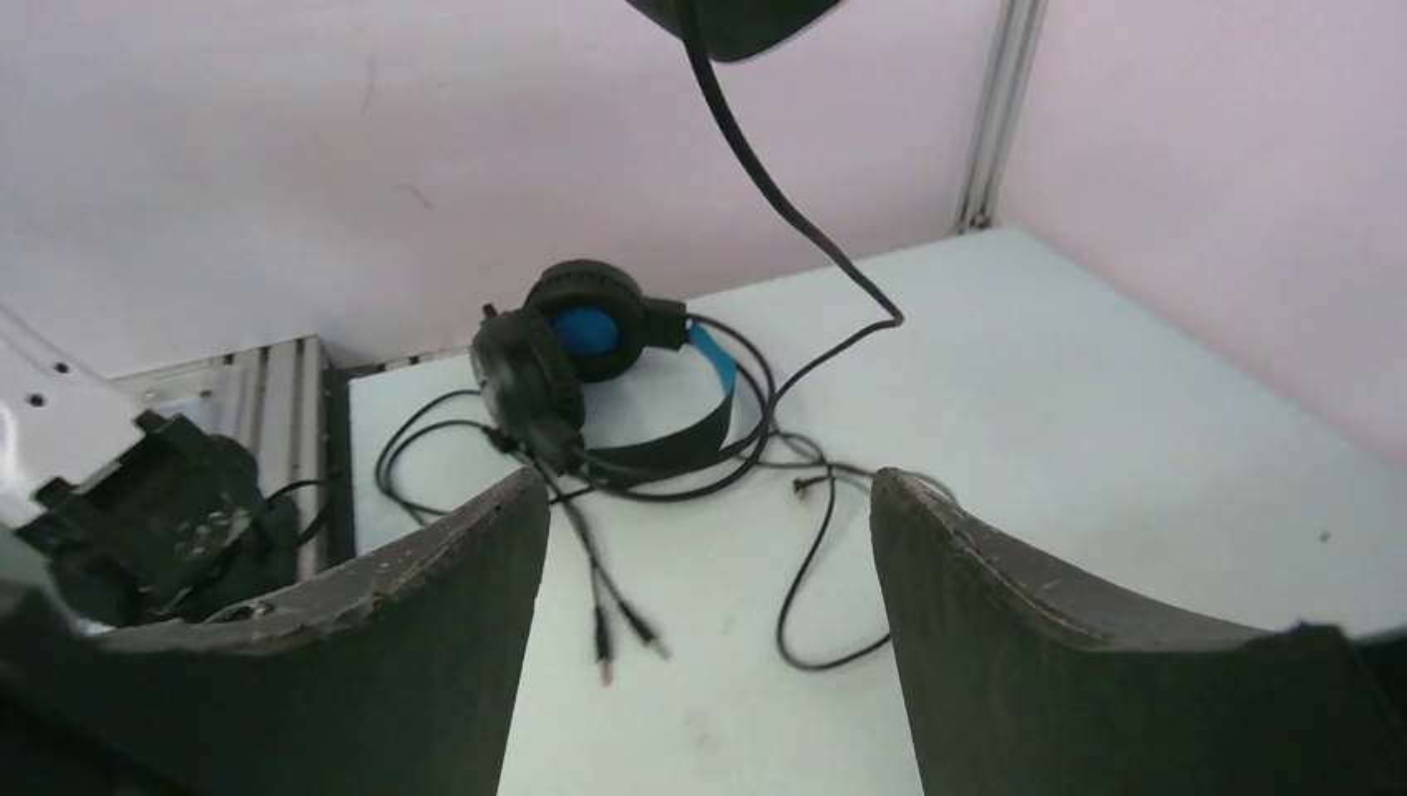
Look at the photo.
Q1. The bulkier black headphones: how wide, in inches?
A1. 7.6

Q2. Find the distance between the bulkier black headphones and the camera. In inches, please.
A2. 19.3

